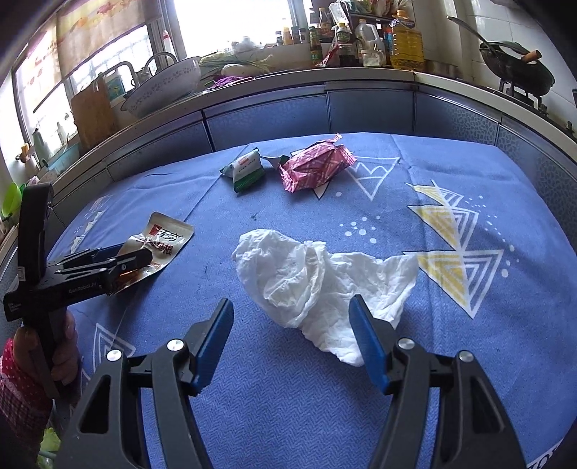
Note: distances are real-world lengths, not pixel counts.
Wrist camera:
The Euclidean distance from point (195, 400) to point (361, 111) measures 32.3 inches.
For point (198, 244) versus point (195, 400), the deeper object is point (198, 244).
Straight-line distance, point (198, 244) to point (215, 87): 28.1 inches.
In camera coordinates, point (336, 366) has a depth of 4.6 inches.
The distance between the lens and point (383, 198) is 7.6 inches.
